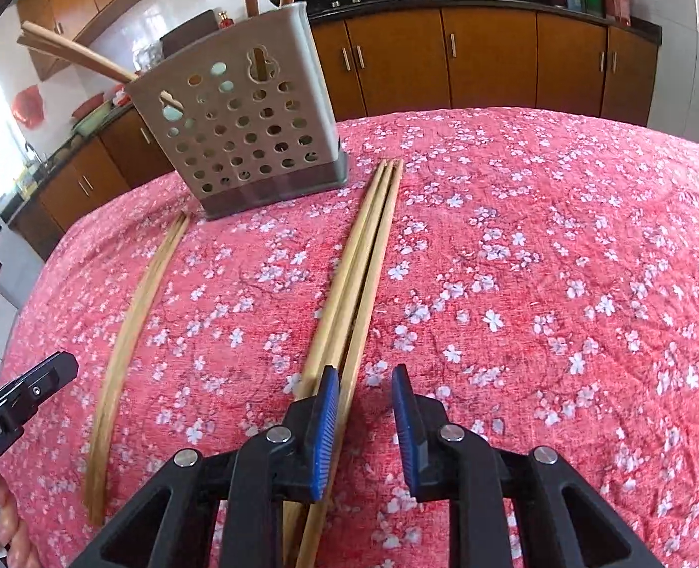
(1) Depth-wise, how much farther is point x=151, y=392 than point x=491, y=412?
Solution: Approximately 1.7 in.
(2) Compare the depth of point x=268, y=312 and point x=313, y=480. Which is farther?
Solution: Point x=268, y=312, it's more distant.
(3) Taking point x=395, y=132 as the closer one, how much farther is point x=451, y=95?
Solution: Roughly 33.6 in farther from the camera.
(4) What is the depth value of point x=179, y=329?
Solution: It's 7.0 in away.
